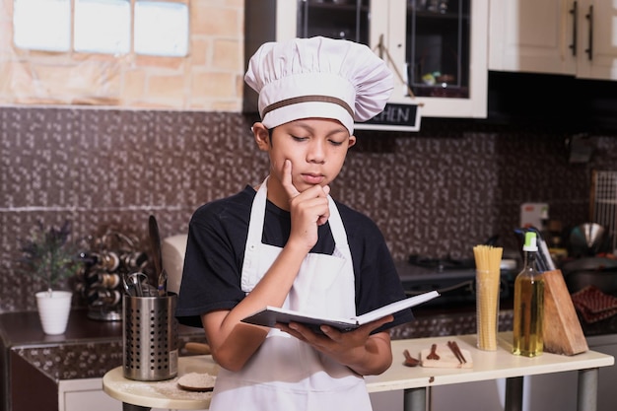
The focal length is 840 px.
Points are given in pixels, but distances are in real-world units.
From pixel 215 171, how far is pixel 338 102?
5.15 ft

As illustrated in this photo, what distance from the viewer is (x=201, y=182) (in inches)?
116

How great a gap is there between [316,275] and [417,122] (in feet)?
5.05

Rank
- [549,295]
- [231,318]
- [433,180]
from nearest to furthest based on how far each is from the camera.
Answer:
[231,318]
[549,295]
[433,180]

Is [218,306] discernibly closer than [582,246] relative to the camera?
Yes

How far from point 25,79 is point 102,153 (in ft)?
1.10

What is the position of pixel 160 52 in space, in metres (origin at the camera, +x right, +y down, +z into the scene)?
(-0.50, -0.52, 2.86)

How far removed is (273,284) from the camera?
140 cm

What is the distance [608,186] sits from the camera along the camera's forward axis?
361cm

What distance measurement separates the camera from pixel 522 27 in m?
3.05

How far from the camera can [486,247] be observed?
215cm

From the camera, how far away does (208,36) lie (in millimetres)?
2912

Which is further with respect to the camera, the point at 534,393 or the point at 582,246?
the point at 582,246

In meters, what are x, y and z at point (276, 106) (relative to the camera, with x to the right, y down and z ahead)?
(-0.05, -0.17, 1.44)

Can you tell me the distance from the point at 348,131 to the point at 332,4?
4.73 feet

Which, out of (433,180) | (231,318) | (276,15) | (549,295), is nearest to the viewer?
(231,318)

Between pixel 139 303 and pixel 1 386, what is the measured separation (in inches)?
31.9

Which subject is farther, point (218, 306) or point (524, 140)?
point (524, 140)

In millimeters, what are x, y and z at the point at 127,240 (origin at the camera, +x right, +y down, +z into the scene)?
(-585, 115, 2730)

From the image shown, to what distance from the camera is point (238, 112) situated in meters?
2.97

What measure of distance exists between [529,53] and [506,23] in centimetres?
14

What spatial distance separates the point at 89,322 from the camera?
260 centimetres

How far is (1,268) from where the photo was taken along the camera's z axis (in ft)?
8.88
